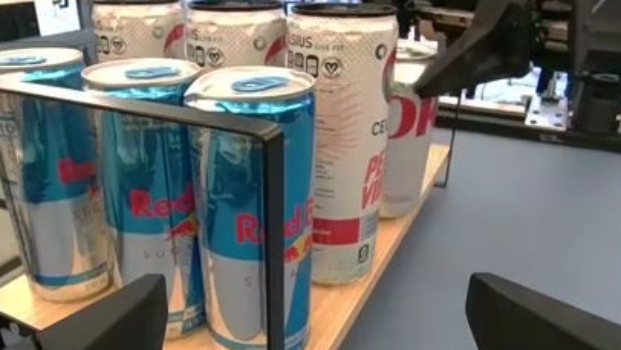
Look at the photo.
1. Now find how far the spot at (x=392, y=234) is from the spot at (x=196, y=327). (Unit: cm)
16.6 centimetres
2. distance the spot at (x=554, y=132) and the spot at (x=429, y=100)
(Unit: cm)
45.2 centimetres
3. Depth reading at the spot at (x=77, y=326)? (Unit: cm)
7.4 centimetres
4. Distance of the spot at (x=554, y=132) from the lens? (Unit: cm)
71.1 centimetres
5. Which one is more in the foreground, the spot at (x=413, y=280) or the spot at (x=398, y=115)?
The spot at (x=398, y=115)
